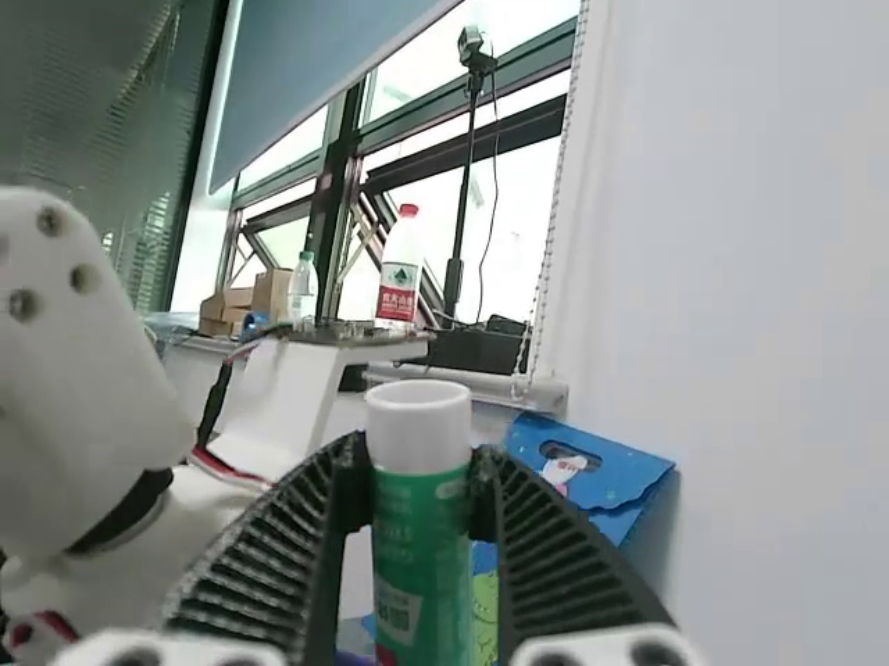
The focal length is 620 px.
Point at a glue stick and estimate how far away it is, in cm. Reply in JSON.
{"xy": [418, 416], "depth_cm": 11.9}
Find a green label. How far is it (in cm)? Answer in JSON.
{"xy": [421, 540], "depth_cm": 12.3}
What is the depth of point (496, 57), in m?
1.13
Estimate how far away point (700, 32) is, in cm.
62.0
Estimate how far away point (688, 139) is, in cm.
60.5
